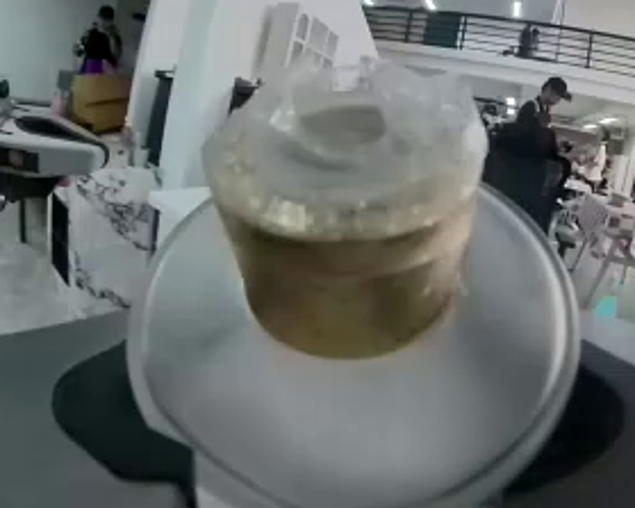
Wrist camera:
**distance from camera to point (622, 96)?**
Approximately 4.29 m

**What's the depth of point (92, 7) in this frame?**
Approximately 3.46 m

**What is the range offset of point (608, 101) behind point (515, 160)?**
Approximately 2.85 m

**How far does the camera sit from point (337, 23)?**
Approximately 3.56 m

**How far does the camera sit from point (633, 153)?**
Approximately 4.97 m

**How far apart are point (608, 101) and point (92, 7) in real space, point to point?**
Approximately 8.64 m

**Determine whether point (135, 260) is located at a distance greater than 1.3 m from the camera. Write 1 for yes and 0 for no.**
1

